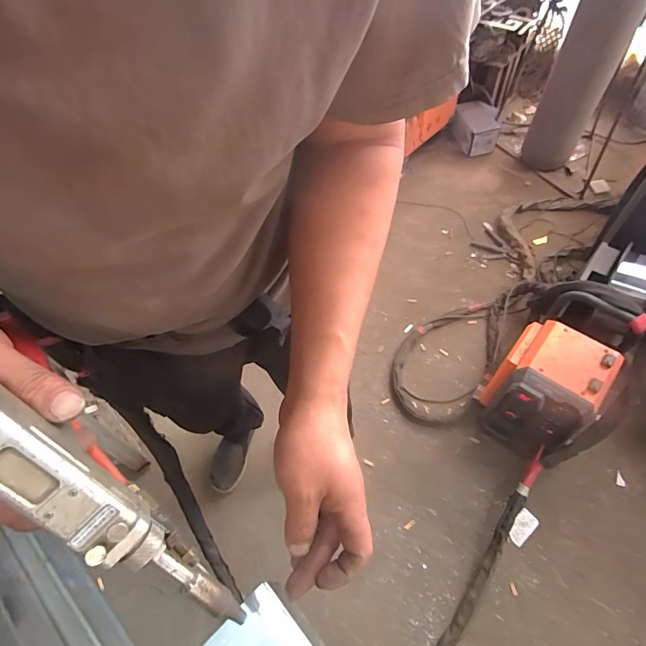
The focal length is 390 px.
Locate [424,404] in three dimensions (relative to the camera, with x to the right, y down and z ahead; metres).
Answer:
(0.347, 0.280, 1.327)

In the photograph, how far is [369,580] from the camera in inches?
42.38

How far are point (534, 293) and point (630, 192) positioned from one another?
1.353 feet

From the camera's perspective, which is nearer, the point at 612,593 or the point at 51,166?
the point at 51,166

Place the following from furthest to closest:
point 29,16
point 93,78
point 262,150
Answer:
1. point 262,150
2. point 93,78
3. point 29,16

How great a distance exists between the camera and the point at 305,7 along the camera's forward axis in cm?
19.0

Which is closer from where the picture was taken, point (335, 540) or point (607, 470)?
point (335, 540)

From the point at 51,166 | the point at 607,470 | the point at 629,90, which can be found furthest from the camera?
the point at 629,90

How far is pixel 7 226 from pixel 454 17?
290 mm

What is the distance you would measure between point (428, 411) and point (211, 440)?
28.44 inches

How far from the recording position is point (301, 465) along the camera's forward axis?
28.3 cm

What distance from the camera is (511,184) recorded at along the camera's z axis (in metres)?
1.968

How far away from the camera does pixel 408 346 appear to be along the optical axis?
144.3 cm

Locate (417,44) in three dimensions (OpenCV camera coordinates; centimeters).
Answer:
(6.0, -17.5, 24.9)

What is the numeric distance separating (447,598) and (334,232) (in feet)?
3.729

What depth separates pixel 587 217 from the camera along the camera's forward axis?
1818 millimetres

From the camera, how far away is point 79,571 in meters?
0.454

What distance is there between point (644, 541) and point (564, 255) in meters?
1.077

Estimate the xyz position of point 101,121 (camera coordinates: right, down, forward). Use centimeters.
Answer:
(-10.1, -9.2, 18.4)

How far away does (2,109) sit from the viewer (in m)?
0.171

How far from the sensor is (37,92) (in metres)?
0.168

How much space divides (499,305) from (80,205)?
4.997 ft

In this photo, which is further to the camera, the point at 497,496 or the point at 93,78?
the point at 497,496
